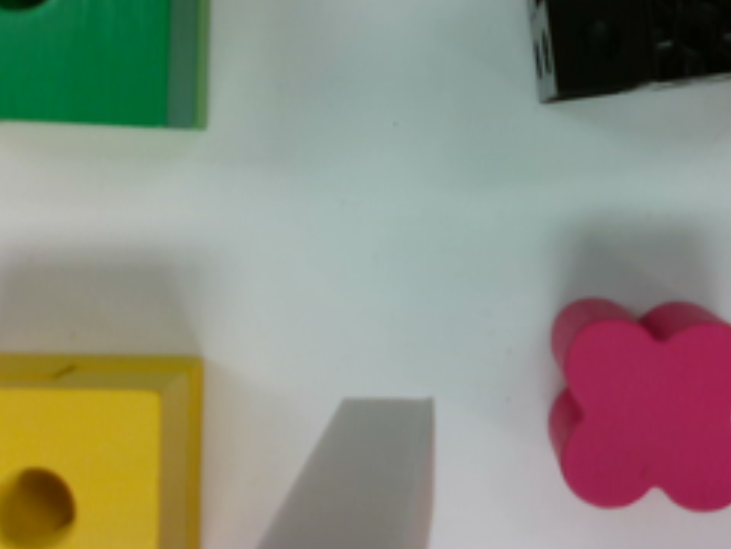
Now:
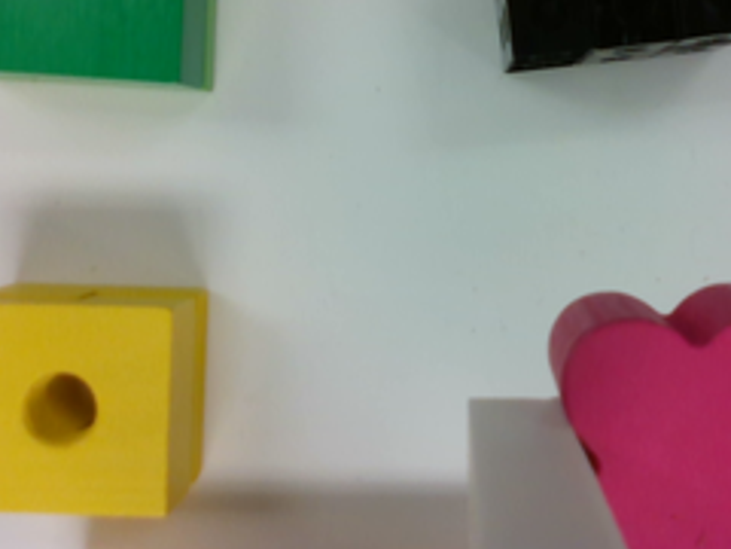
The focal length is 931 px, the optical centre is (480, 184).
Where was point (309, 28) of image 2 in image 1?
[315, 56]
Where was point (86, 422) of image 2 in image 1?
[65, 520]
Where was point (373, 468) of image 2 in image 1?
out of view
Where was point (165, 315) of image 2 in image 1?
[153, 399]
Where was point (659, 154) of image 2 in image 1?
[719, 193]
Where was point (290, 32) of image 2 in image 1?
[294, 60]
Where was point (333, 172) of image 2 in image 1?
[345, 220]
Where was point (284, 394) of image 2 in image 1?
[293, 476]
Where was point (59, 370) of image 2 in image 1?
[31, 465]
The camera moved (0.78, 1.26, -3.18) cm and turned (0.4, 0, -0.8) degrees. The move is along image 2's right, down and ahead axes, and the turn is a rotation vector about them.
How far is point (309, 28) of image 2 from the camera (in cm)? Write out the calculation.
Match in image 1: (315, 56)
Lens distortion: small
With the camera's turn undone = (315, 56) rotated by (-0.4, 0, 0.8) degrees = (317, 60)
Shift in y = 60 - 28 = 32 px
Pixels from centre = 60 - 184 = -124 px
Depth = (focal length * move down - pixels from centre * move ahead) / shift = (931 * 1.26 - (-124) * (-3.18)) / 32 = (1173.06 - 394.32) / 32 = 778.74 / 32 = 24.3 cm
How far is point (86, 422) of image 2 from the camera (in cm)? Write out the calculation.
Match in image 1: (65, 520)
Lens distortion: small
With the camera's turn undone = (65, 520) rotated by (-0.4, 0, 0.8) degrees = (59, 522)
Shift in y = 522 - 422 = 100 px
Pixels from centre = 522 - 184 = 338 px
Depth = (focal length * move down - pixels from centre * move ahead) / shift = (931 * 1.26 - 338 * (-3.18)) / 100 = (1173.06 - (-1074.84)) / 100 = 2247.9 / 100 = 22.5 cm
